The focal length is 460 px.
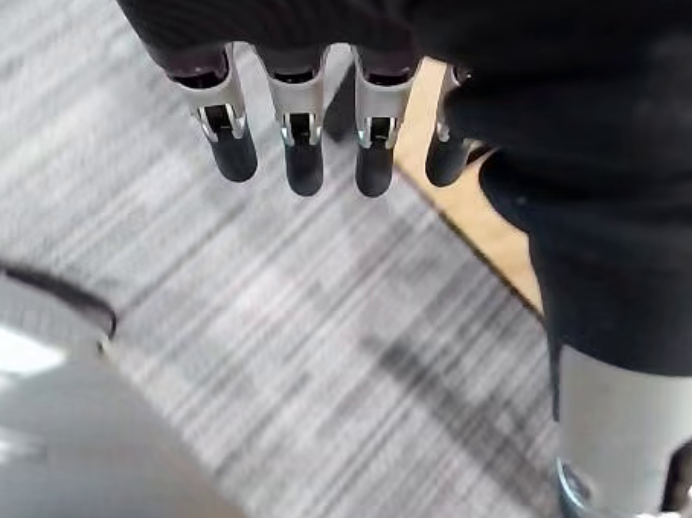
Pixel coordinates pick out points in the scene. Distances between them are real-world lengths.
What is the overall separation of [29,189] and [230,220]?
0.807 ft

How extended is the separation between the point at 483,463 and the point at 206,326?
43.8 centimetres

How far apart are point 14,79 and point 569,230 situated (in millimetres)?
751

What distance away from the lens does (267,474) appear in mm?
581

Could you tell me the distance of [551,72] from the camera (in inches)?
2.27

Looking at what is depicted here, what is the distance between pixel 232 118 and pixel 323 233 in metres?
0.51

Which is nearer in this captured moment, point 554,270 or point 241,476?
point 554,270

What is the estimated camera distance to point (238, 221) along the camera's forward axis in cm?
63.8

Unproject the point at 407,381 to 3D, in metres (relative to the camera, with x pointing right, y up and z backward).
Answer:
(0.088, -0.176, -0.642)

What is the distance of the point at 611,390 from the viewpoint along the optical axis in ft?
0.29

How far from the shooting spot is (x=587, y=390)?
9.1 cm

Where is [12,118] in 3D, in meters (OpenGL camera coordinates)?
(-0.422, 0.177, -0.611)

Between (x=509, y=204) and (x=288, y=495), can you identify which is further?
(x=288, y=495)

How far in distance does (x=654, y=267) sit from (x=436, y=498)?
0.65 meters

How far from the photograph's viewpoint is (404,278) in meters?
0.67

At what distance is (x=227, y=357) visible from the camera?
0.60 metres

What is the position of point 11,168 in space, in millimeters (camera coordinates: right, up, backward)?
(-419, 112, -599)

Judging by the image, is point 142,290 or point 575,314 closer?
point 575,314

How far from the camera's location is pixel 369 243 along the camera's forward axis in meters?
0.67

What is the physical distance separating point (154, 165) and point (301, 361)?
325 mm

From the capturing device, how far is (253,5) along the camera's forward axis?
79 mm
